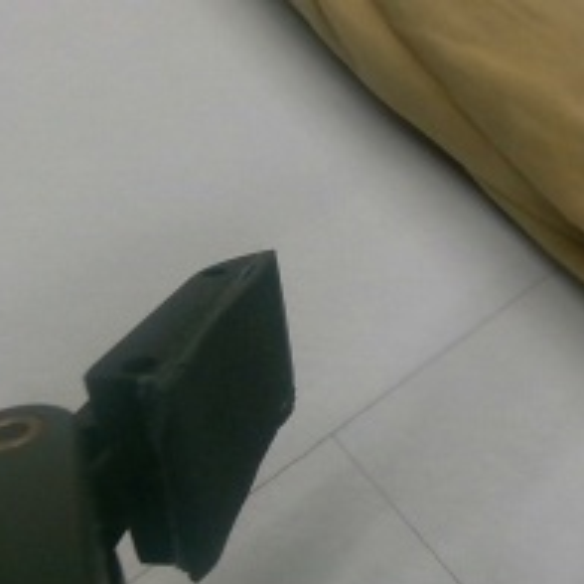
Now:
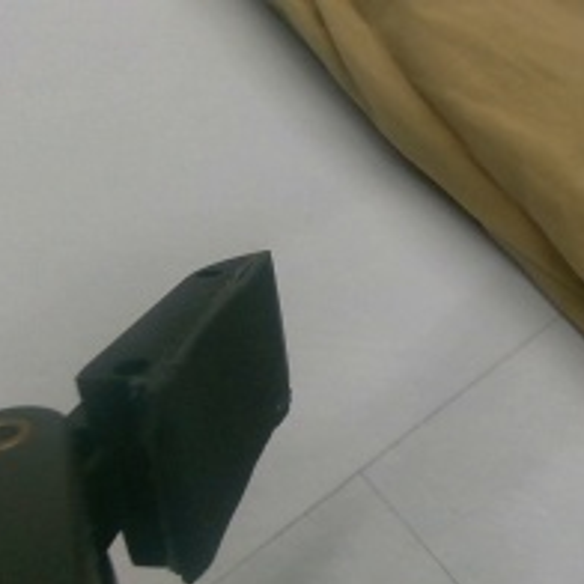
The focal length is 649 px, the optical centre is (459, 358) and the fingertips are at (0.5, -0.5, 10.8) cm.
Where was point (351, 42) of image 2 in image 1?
out of view
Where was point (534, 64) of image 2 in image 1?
[519, 5]
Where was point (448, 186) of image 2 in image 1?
[429, 130]
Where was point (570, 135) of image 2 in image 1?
[558, 72]
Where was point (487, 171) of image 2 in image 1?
[468, 115]
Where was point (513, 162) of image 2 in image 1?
[498, 101]
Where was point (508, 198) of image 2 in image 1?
[489, 143]
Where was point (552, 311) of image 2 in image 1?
[541, 259]
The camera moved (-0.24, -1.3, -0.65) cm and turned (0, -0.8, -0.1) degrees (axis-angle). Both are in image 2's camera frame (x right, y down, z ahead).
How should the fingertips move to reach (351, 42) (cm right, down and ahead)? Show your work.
In image 1: out of view, so can't triangulate
Depth by eye ≈ 18.8 cm
Right of the camera = (x - centre x) × depth / focal length = (351 - 459) × 18.8 / 649 = -3.1 cm
Down from the camera = (y - centre y) × depth / focal length = (42 - 358) × 18.8 / 649 = -9.2 cm
Offset = (right, down, depth) - fingertips = (-3.1, -9.2, 18.8) - (0.5, -0.5, 10.8) = (-3.6, -8.7, 8.0) cm
Is that point where the fingertips would close? no
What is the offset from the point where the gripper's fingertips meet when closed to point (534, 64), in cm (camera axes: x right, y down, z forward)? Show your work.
In image 1: (519, 5)
Lens distortion: small
Corrected for the turn = (519, 5) rotated by (0, 0.8, 0.1) degrees = (529, 5)
Disparity in y = 5 - 64 = -59 px
Pixels from centre = 5 - 358 = -353 px
Depth = (focal length × move down - pixels from centre × move ahead) / disparity = (649 × (-1.3) - (-353) × (-0.65)) / (-59) = (-843.7 - 229.45) / (-59) = -1073.15 / (-59) = 18.2 cm
Right of the camera = (x - centre x) × depth / focal length = (534 - 459) × 18.2 / 649 = 2.1 cm
Down from the camera = (y - centre y) × depth / focal length = (64 - 358) × 18.2 / 649 = -8.2 cm
Offset = (right, down, depth) - fingertips = (2.1, -8.2, 18.2) - (0.5, -0.5, 10.8) = (1.6, -7.7, 7.4) cm
Is that point where the fingertips would close? no
